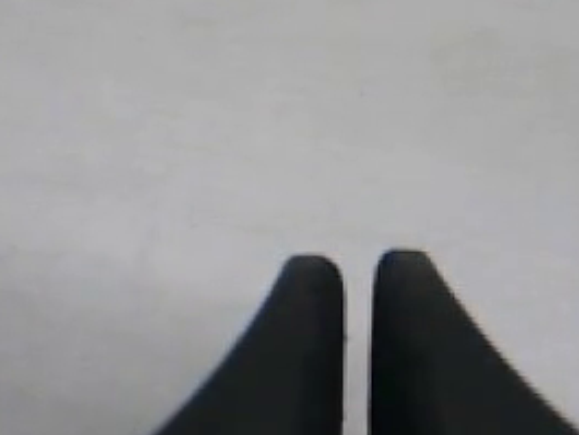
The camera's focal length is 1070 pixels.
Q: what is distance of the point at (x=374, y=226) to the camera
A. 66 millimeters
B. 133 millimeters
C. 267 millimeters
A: C
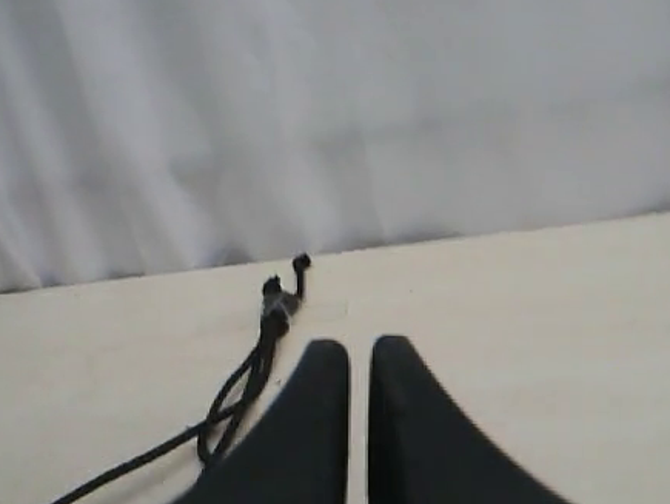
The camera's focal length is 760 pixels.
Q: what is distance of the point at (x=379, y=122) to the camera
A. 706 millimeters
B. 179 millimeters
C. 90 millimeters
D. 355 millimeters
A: A
